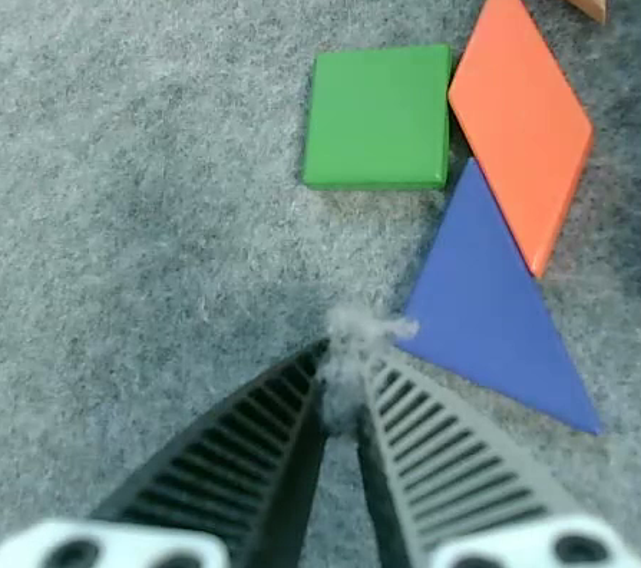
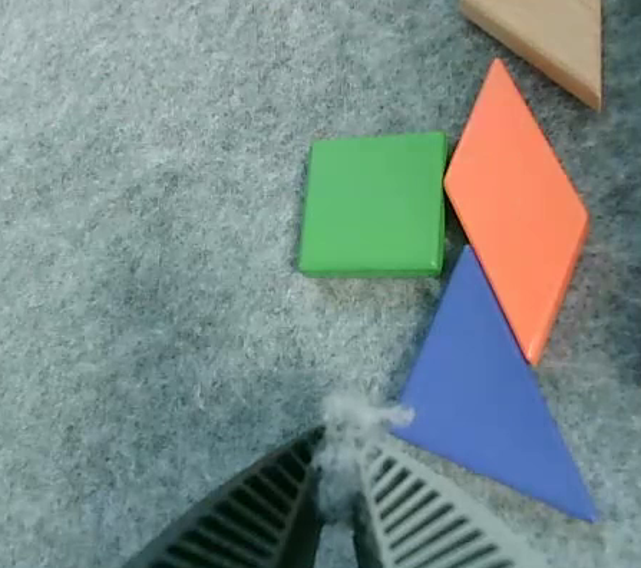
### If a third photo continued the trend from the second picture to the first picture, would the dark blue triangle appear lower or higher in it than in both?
Higher

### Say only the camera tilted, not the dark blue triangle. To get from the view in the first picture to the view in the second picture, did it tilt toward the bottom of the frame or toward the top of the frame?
Toward the top of the frame

